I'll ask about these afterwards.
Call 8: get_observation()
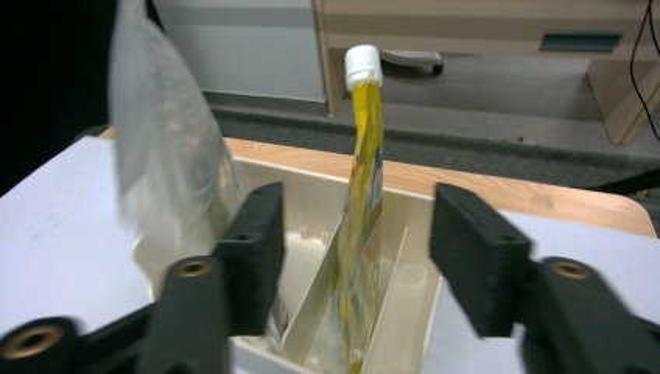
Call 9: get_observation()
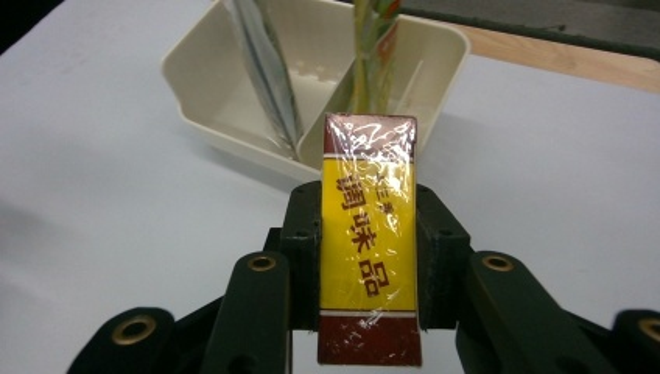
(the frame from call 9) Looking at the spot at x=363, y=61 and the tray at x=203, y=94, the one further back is the tray at x=203, y=94.
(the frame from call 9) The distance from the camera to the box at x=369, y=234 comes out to 0.3 ft.
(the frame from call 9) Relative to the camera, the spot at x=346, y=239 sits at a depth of 0.3 ft.
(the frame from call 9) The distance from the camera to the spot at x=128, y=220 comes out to 1.0 ft.
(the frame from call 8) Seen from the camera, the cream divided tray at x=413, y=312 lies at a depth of 1.0 ft.
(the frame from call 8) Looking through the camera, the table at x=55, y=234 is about 1.3 ft away.
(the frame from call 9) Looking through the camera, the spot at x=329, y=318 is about 0.3 ft away.
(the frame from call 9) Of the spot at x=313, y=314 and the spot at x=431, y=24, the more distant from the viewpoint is the spot at x=431, y=24.
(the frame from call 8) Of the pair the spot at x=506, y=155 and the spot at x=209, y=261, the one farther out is the spot at x=506, y=155.
